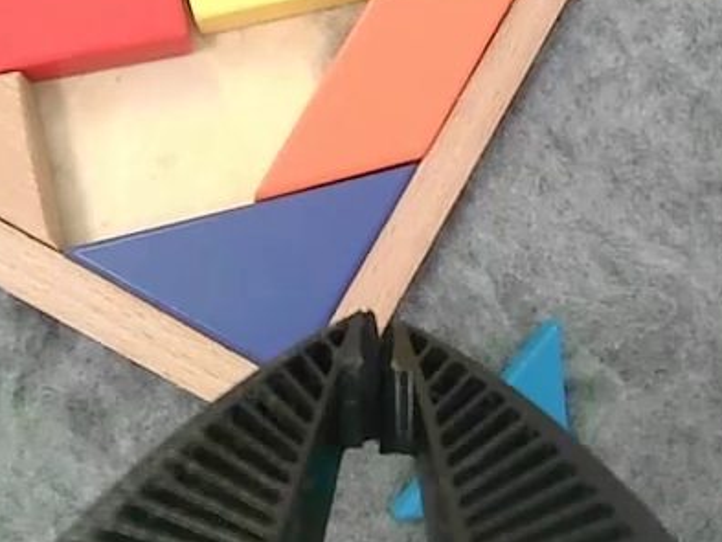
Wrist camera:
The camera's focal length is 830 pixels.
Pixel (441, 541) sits 9 cm from the camera.
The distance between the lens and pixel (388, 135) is 17 cm.
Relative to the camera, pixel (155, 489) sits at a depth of 9 cm.
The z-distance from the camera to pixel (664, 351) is 18 cm.
